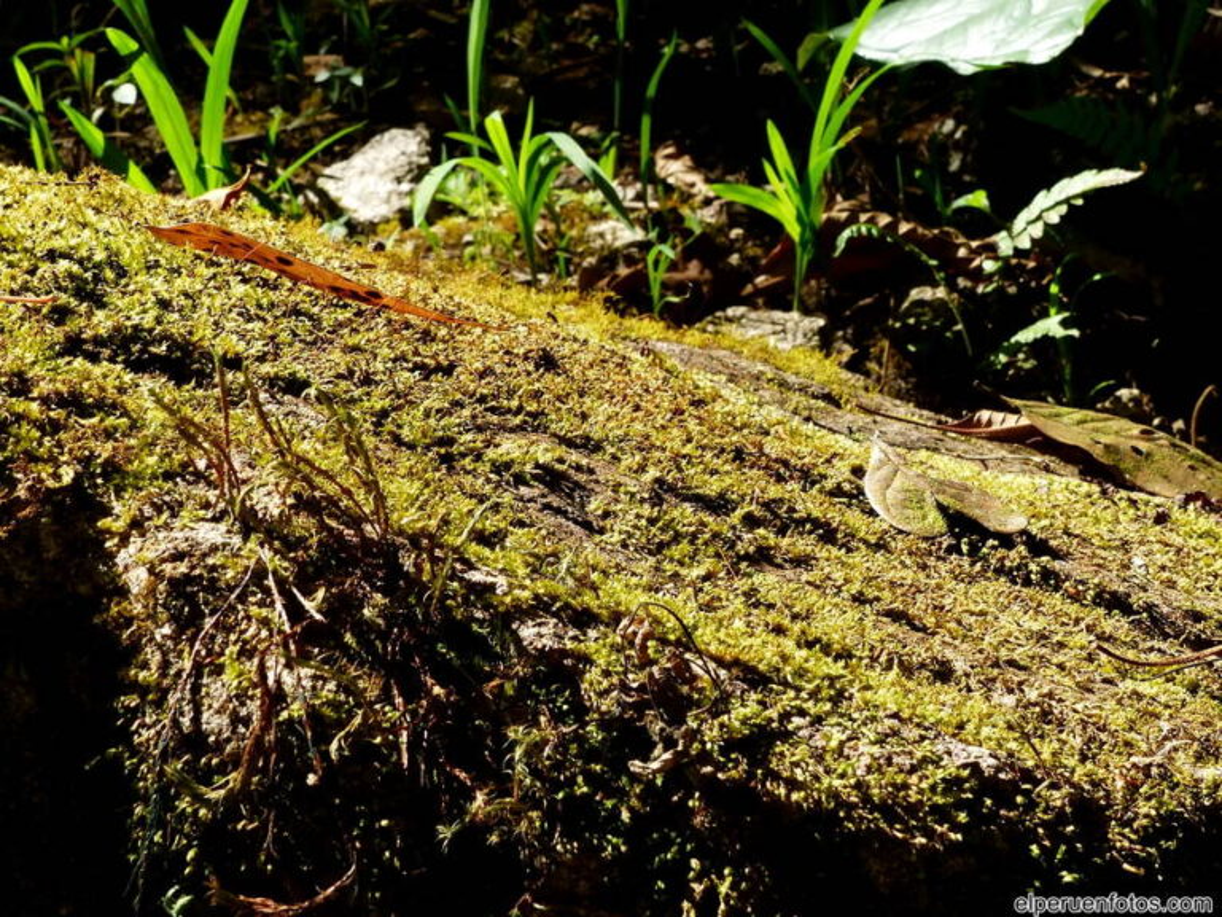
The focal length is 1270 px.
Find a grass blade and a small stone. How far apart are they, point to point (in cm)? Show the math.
Grass blade: pixel (163, 112), depth ≈ 64.6 cm
Small stone: pixel (379, 175), depth ≈ 81.2 cm
Gap across the image ≈ 8.0 cm
Depth gap = 81.2 − 64.6 = 16.6 cm
Total distance = √(gap across the image² + depth gap²) = √(8.0² + 16.6²) = 18.4 cm
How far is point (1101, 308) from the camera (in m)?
0.749
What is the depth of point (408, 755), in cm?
35.7
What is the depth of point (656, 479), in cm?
45.3
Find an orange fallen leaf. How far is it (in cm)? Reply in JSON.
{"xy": [290, 268], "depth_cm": 47.8}
